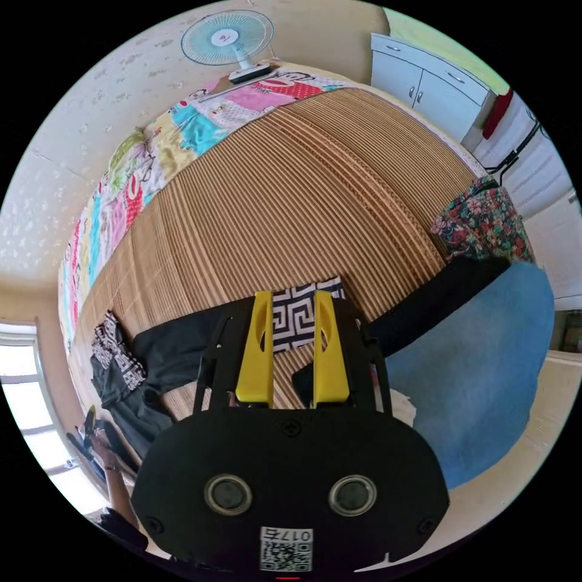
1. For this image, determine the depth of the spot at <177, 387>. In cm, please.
It's roughly 25.4 cm from the lens.
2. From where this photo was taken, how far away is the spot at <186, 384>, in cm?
Approximately 25.1 cm.
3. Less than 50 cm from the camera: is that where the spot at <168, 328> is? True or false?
True
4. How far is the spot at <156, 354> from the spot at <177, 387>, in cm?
I get 7.4 cm.
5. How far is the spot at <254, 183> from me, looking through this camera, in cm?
Looks like 26.5 cm.
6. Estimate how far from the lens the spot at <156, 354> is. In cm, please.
Around 25.2 cm.
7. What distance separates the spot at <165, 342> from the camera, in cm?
Roughly 25.2 cm from the viewpoint.
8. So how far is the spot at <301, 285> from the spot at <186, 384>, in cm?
The distance is about 26.8 cm.
